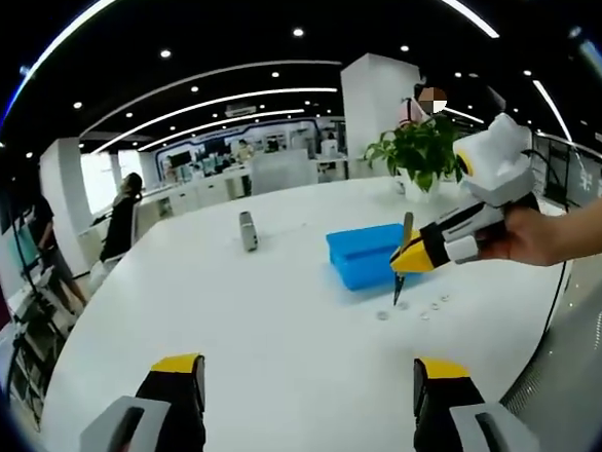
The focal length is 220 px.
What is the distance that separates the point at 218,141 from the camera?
15.761 ft

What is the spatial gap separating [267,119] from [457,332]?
561.5 cm

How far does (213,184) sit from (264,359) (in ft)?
8.148

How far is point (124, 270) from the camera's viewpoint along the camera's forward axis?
0.507 meters

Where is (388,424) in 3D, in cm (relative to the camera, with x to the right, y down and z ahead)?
(8.1, 18.1, 12.4)

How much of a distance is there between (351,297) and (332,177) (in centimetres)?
397.8

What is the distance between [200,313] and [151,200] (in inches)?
116.62

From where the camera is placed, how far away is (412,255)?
195 mm

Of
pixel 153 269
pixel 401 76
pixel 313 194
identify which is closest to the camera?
pixel 153 269

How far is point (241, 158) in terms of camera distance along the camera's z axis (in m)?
4.840

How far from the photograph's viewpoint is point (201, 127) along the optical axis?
15.592 ft

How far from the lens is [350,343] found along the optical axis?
23.2 centimetres

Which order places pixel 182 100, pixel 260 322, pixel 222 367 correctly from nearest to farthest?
pixel 222 367 → pixel 260 322 → pixel 182 100

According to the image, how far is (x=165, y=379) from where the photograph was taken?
2.43 inches

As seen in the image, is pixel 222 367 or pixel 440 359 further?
pixel 222 367

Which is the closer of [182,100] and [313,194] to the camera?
[313,194]

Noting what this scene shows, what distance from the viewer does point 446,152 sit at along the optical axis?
0.555 m

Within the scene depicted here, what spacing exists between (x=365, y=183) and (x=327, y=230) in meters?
0.654

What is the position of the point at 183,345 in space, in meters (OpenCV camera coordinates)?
(-0.176, 0.168, 0.248)

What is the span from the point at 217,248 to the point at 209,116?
5.540m

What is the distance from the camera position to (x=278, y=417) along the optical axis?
151mm

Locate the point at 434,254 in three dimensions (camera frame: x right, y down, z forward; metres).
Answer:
(0.128, 0.024, 0.180)

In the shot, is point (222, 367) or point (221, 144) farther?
point (221, 144)
